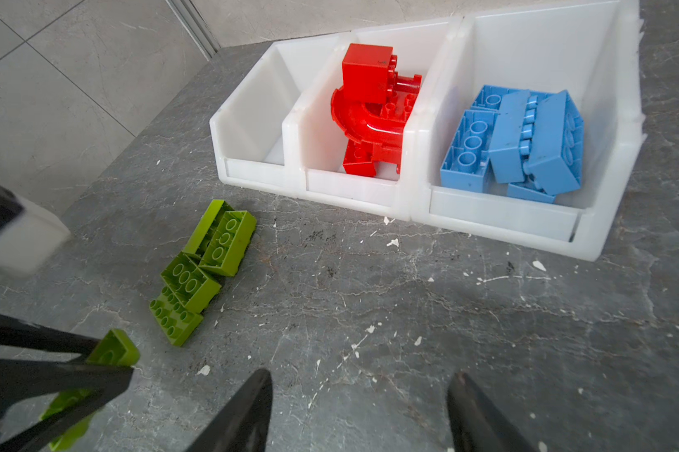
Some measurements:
To reach the lime green brick at pixel (178, 321), the hand has to go left.
The lime green brick at pixel (178, 321) lies ahead of the gripper tips, along the gripper axis, by 143 mm.
